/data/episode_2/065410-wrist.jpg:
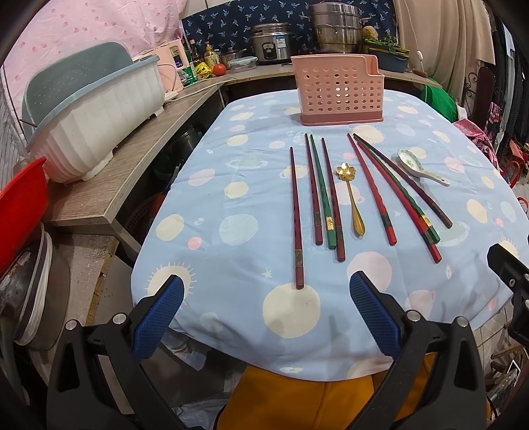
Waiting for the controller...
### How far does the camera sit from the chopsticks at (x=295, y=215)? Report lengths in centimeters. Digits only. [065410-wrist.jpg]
23.5

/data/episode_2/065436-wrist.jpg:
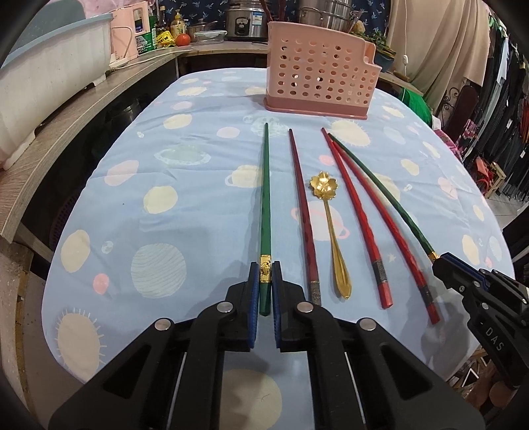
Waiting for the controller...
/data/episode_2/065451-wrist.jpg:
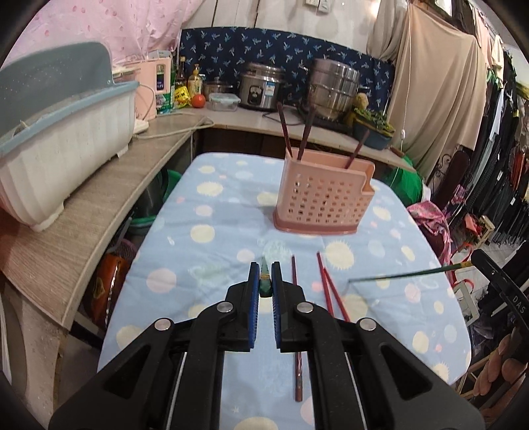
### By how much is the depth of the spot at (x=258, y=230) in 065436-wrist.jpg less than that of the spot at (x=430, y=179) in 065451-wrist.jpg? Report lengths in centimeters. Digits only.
102.1

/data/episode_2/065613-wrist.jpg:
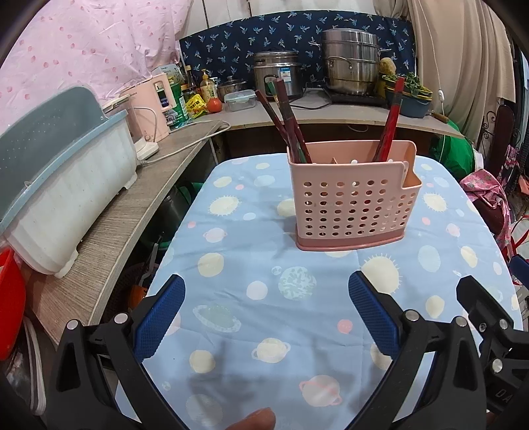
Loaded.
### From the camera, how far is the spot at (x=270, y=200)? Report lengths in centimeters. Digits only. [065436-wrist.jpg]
18.1

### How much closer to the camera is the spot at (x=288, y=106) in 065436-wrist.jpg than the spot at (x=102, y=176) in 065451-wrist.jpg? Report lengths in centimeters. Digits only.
4.4

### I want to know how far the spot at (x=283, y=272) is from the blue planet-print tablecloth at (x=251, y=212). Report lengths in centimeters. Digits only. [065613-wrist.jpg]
14.7

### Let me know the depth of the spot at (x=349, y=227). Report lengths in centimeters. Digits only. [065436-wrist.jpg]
16.9

